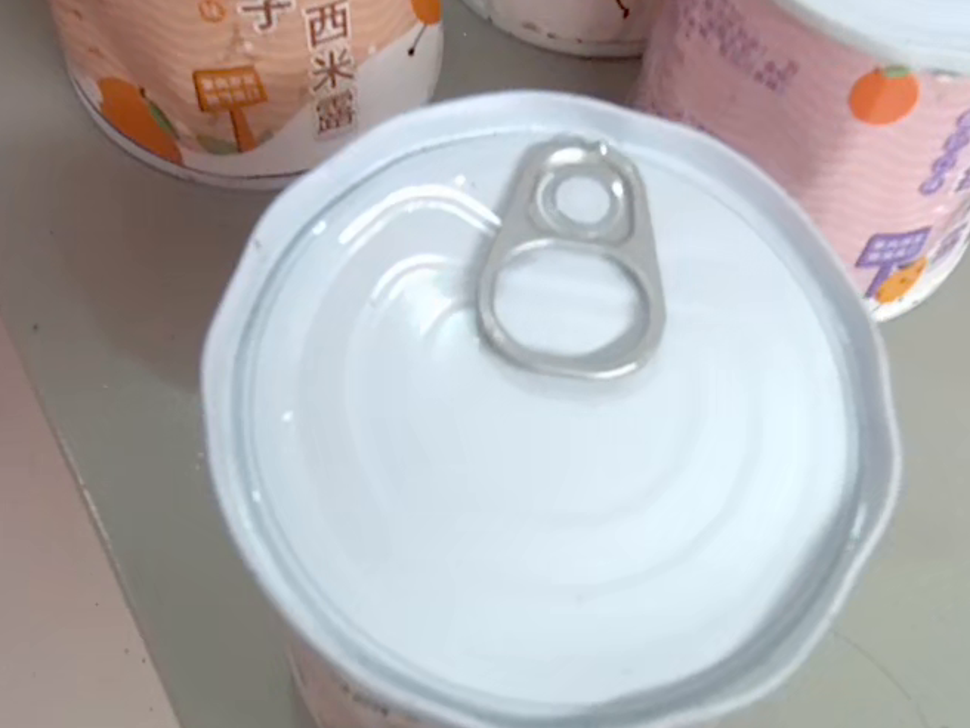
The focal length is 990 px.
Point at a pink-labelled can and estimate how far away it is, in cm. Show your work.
Pixel: (555, 453)
Edges: (255, 576), (865, 314)
Apparent span = sqrt((865 - 255)^2 + (576 - 314)^2) = 664 px
Physical span: about 7.4 cm
Depth = focal length * physical span / apparent span = 990 * 7.4 / 664 = 11.0 cm
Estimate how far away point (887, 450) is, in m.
0.111
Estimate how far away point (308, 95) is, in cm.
17.5
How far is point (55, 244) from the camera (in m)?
0.180
